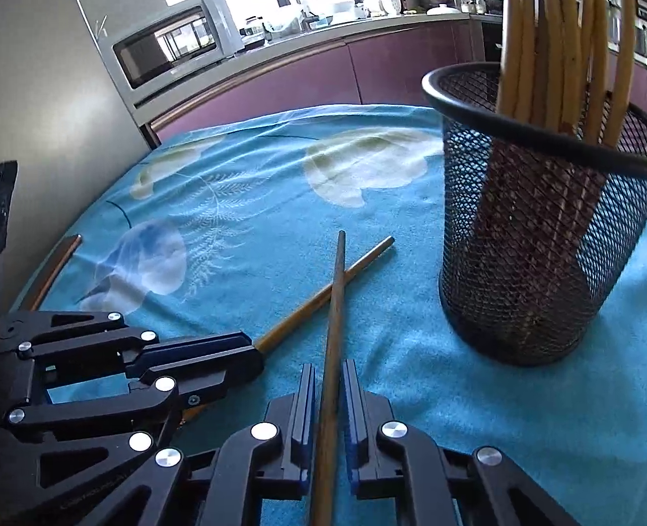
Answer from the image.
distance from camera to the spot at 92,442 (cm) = 6.2
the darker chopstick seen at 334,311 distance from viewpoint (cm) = 14.3
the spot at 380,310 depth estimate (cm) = 14.3
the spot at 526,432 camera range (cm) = 8.4
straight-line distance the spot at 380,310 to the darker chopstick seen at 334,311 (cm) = 2.2
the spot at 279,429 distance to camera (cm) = 7.5
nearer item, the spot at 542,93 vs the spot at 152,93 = spot at 542,93
